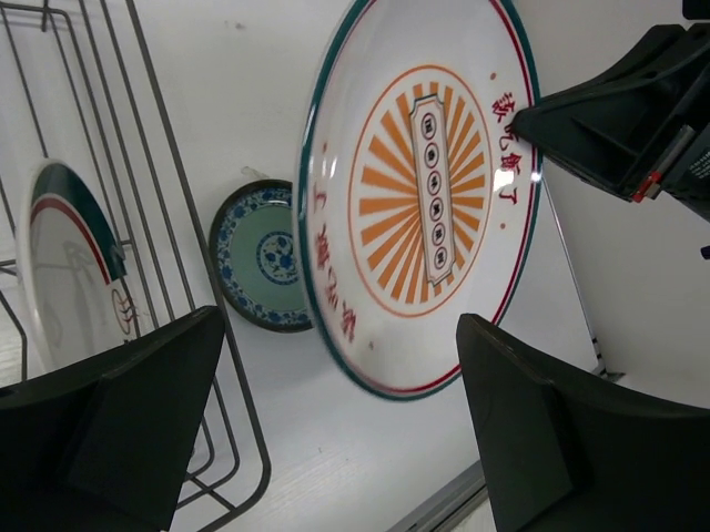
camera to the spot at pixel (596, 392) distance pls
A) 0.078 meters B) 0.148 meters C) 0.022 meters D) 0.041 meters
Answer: A)
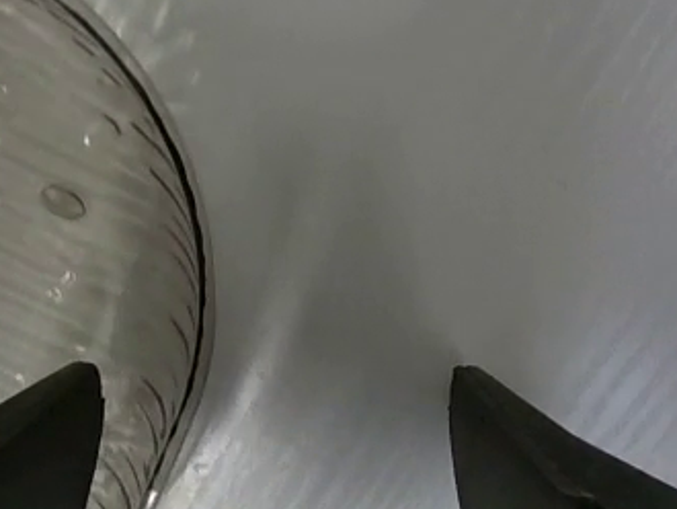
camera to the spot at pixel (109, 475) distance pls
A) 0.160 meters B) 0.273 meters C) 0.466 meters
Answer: A)
